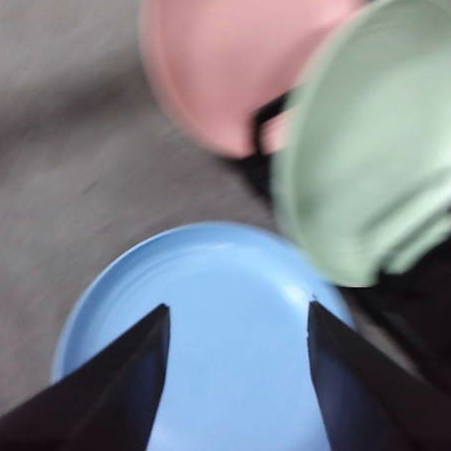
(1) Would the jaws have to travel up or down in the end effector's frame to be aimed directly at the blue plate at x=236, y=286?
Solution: down
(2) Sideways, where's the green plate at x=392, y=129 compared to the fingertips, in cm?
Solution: right 11.5 cm
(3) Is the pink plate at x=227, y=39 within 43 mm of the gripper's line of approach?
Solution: no
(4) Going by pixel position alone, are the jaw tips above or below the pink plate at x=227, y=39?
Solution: below
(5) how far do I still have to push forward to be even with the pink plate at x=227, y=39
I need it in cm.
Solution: approx. 30.1 cm
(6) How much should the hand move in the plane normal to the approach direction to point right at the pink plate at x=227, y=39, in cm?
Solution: left 0.8 cm and up 6.9 cm
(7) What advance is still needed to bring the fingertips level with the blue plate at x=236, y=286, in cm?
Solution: approx. 19.4 cm
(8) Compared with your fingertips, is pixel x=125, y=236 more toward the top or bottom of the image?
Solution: top
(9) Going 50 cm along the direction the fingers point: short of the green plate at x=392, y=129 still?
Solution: no
